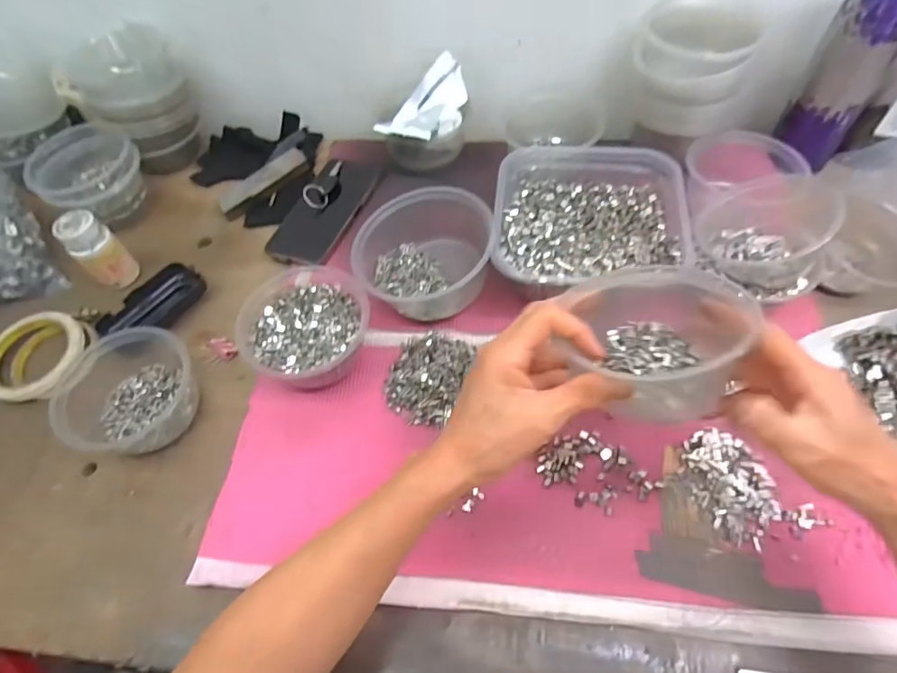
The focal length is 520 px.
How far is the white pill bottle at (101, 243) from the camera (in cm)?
55.6
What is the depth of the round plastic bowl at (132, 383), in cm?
47.3
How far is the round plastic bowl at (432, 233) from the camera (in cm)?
51.0
